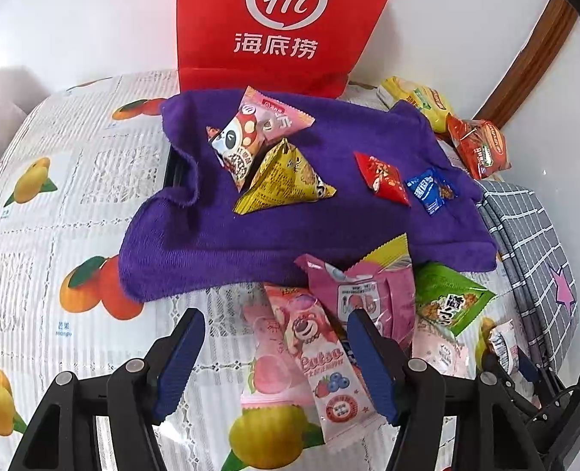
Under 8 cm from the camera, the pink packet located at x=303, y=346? no
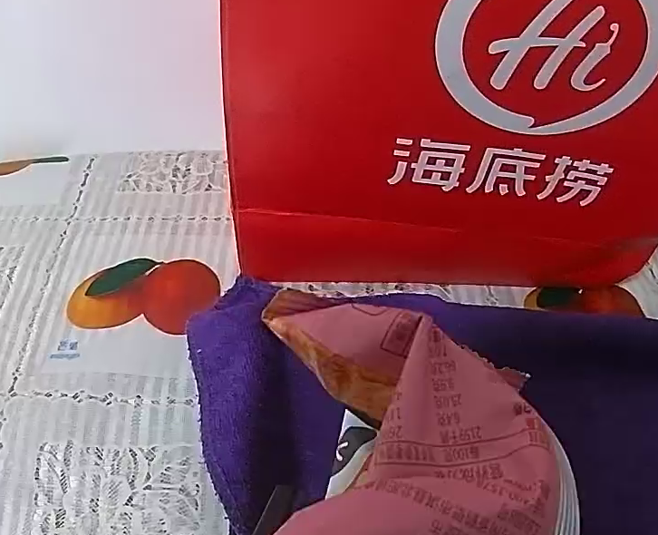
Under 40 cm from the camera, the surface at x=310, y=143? yes
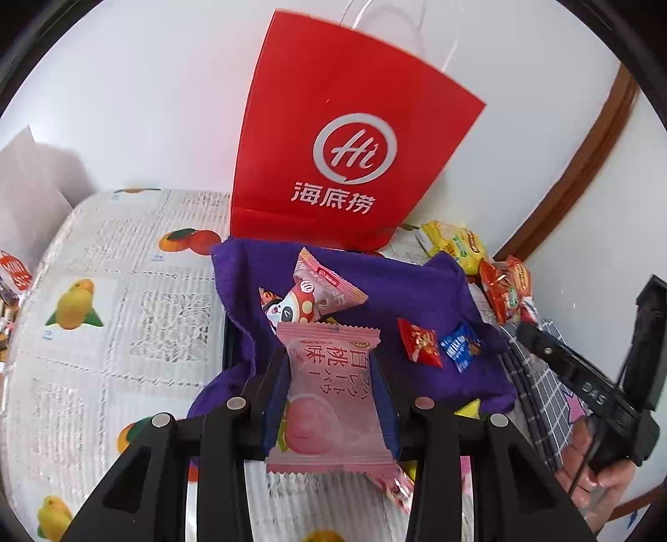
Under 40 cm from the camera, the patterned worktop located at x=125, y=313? yes
